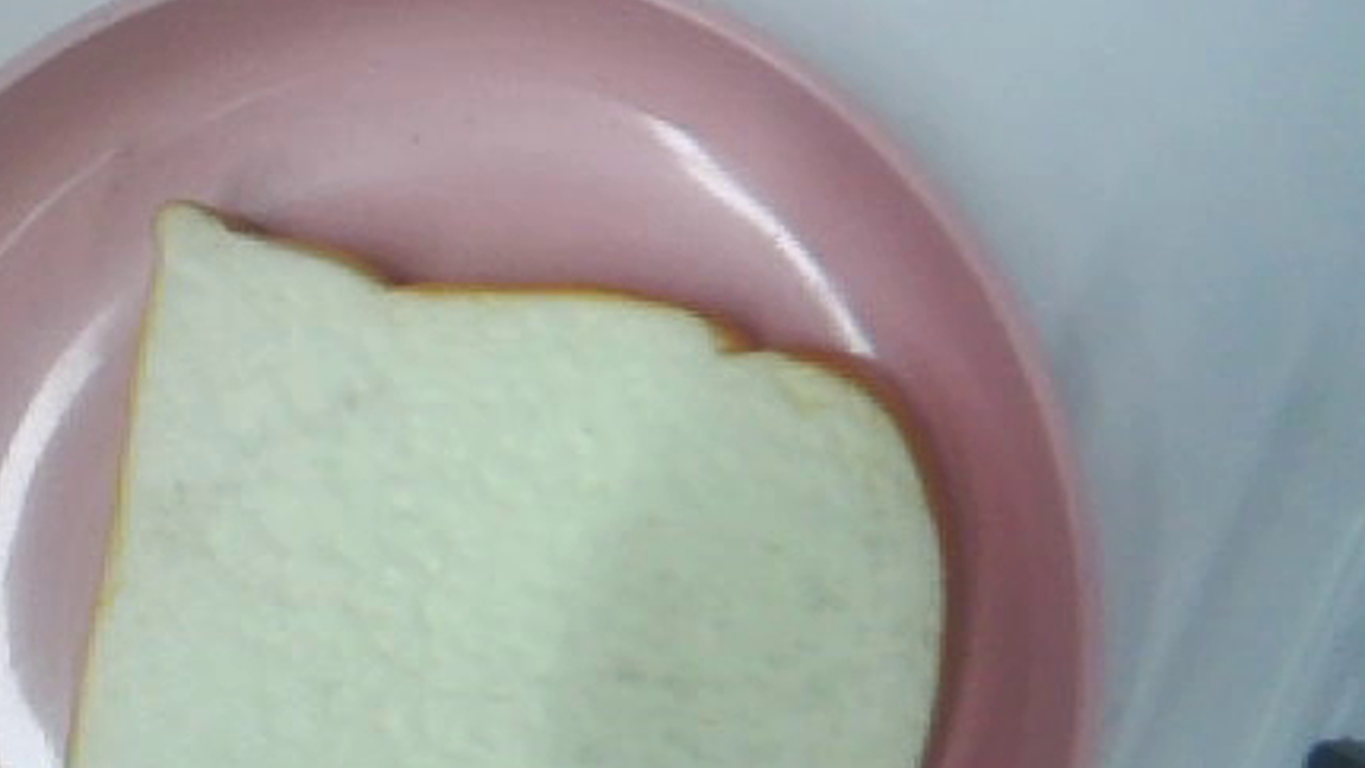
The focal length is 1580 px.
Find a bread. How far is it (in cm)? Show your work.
Position in the image: (525, 607)
Endpoints: (116, 549), (934, 685)
Apparent size = √((934 − 116)² + (685 − 549)²) = 829 px
Real size ≈ 12.8 cm
Depth = focal length × real size / apparent size = 1580 × 12.8 / 829 = 24.4 cm
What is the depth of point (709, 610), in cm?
24.4
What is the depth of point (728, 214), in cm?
26.1
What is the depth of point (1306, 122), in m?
0.267
